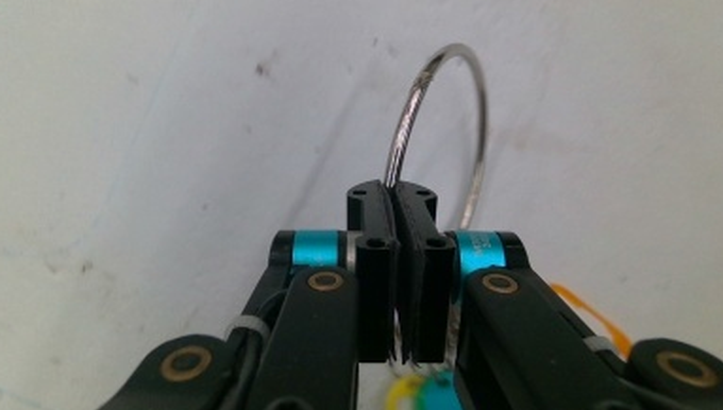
depth at the spot at column 331, row 227: 178 mm.
depth at the spot at column 70, row 229: 173 mm.
depth at the spot at column 378, row 72: 181 mm.
